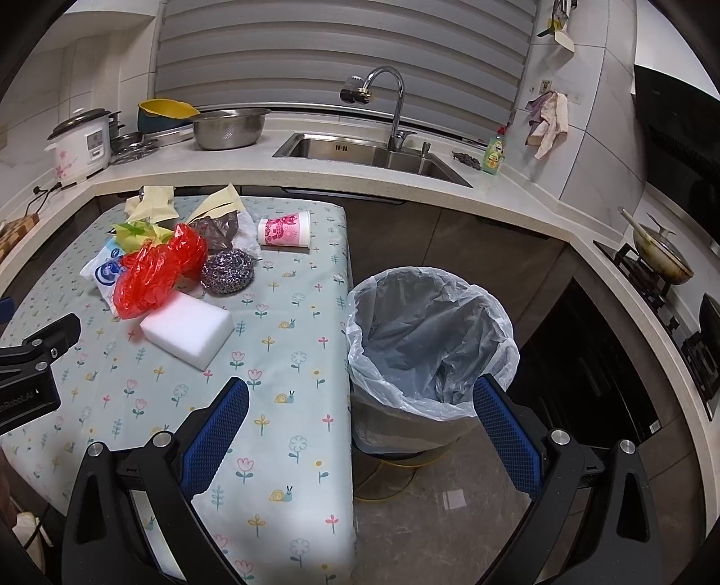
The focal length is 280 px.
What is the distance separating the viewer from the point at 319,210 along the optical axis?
22.38 inches

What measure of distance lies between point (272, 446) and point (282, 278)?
23.7 centimetres

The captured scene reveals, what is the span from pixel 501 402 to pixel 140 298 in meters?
0.334

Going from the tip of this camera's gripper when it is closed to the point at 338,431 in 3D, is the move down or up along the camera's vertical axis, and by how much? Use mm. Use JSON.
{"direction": "down", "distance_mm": 84}

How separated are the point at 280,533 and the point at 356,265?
68.4 centimetres

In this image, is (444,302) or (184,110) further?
(184,110)

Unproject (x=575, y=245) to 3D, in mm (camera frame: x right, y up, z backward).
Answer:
(701, 189, -705)

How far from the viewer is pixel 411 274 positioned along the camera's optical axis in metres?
0.446

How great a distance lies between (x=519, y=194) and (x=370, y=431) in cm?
96.2

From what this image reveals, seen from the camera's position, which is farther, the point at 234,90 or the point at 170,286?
the point at 234,90

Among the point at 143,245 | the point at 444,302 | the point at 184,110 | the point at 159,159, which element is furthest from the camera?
the point at 184,110

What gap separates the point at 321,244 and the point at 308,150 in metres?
0.700

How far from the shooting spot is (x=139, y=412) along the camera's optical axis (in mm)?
202

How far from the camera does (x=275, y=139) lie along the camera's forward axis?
2.650 feet

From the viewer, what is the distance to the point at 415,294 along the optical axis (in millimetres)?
472

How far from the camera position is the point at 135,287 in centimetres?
23.0

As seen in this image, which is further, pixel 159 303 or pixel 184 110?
pixel 184 110

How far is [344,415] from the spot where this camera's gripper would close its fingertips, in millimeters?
151

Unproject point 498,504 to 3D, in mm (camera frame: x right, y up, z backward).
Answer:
(526, -780, -770)

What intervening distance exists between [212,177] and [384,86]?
0.831 metres

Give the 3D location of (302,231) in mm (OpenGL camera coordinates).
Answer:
(-93, 111, -421)

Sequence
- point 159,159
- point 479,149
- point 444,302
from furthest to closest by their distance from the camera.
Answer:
point 479,149, point 159,159, point 444,302

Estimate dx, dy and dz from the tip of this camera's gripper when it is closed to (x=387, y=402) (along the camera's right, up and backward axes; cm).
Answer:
(2.6, -7.1, -15.5)

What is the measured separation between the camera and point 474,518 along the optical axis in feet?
2.409

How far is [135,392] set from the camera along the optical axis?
0.706 feet

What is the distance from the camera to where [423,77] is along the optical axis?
865 millimetres

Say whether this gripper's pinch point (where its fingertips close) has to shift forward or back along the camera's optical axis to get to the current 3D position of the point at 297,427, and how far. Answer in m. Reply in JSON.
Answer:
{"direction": "forward", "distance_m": 0.108}
